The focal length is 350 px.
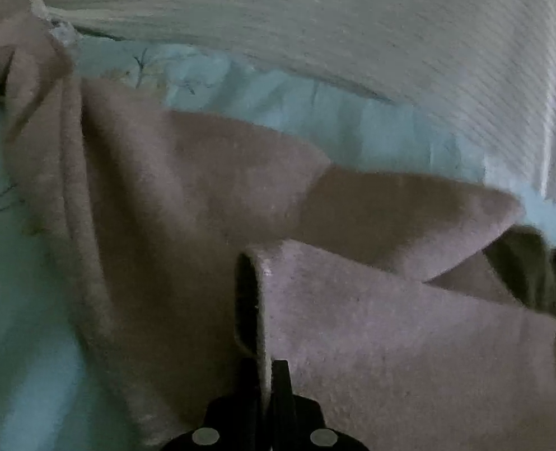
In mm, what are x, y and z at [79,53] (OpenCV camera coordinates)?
(-175, -166, 252)

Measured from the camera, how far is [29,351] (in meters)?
0.113

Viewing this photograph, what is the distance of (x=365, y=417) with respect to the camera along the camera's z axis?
0.386 feet

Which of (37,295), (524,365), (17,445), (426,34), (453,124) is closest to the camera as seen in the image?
(17,445)

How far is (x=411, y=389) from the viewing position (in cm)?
13.2

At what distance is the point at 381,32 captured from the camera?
0.249 m

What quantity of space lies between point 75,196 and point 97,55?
0.190 metres

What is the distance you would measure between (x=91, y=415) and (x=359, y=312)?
0.119m

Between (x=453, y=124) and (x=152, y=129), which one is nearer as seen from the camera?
(x=152, y=129)

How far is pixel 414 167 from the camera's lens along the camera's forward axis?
0.268 metres

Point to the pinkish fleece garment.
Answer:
[410,341]

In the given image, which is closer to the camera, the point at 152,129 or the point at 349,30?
the point at 152,129

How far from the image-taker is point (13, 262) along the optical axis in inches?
5.41

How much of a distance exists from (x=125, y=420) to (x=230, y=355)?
50 millimetres

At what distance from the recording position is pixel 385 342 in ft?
0.460

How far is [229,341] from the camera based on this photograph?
126 millimetres

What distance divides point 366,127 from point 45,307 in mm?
266

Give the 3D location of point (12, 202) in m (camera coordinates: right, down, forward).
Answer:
(-0.154, -0.021, 0.159)
